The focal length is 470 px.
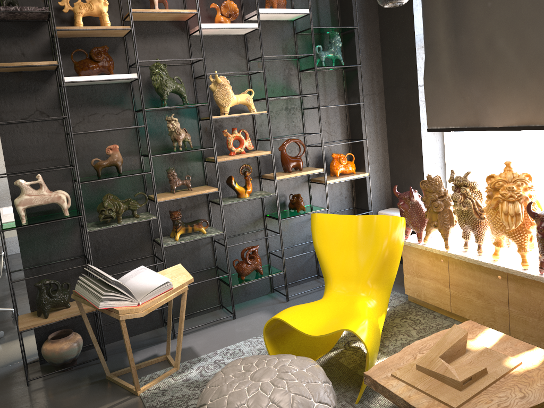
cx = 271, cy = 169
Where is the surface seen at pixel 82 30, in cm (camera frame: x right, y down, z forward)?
(-126, -92, 311)

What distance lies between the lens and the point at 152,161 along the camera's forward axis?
3377 mm

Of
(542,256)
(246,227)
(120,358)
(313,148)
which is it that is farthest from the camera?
(313,148)

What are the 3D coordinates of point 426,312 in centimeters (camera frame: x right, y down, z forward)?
(116, 107, 352)

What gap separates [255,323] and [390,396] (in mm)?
1662

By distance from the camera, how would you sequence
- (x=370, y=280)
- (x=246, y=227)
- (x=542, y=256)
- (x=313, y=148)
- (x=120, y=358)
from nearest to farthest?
(x=542, y=256)
(x=370, y=280)
(x=120, y=358)
(x=246, y=227)
(x=313, y=148)

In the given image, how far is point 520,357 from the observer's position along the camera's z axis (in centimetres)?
229

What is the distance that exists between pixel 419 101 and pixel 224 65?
1724 mm

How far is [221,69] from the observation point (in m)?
3.88

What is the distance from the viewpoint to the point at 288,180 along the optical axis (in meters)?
4.25

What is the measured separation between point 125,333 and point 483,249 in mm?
2391

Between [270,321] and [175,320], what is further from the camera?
[175,320]

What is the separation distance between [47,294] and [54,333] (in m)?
0.34

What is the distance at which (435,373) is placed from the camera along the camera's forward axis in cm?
216

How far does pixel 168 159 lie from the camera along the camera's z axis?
371 centimetres

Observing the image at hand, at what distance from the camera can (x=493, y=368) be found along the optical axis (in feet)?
7.22

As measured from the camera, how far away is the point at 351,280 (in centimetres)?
307

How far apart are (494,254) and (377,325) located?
34.9 inches

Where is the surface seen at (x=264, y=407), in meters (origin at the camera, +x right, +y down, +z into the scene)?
(-0.03, 1.03, 2.04)

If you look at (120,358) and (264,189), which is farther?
(264,189)

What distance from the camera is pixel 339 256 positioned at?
315cm

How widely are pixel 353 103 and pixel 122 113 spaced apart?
212cm

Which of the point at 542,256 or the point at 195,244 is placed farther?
the point at 195,244
